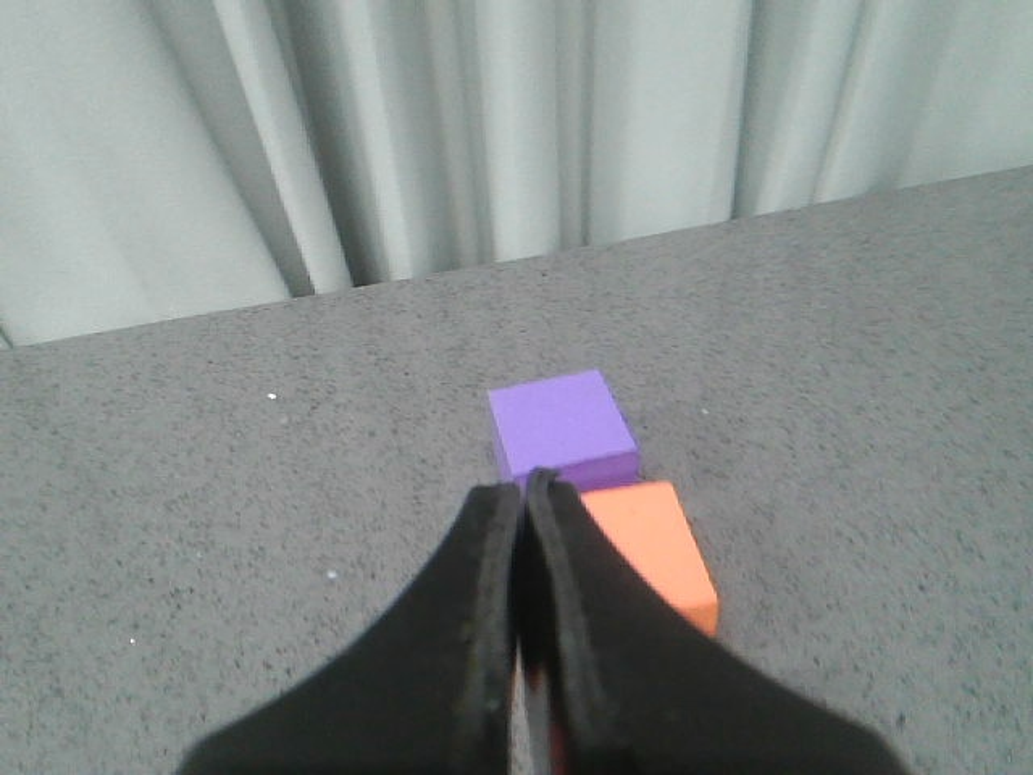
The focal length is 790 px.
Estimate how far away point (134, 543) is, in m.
0.426
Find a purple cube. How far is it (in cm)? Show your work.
Position in the image: (560, 423)
Edges: (496, 448), (625, 424)
Span in the image = √((625 - 496)² + (448 - 424)²) = 131 px
Real span ≈ 6.3 cm
Distance from the camera = focal length · real span / span in the image = 790 · 6.3 / 131 = 38.0 cm
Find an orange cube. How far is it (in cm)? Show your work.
Position in the image: (639, 517)
Edges: (623, 487), (716, 626)
Span in the image = √((716 - 623)² + (626 - 487)²) = 167 px
Real span ≈ 6.8 cm
Distance from the camera = focal length · real span / span in the image = 790 · 6.8 / 167 = 32.2 cm
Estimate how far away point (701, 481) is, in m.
0.426
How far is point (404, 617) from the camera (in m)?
0.079
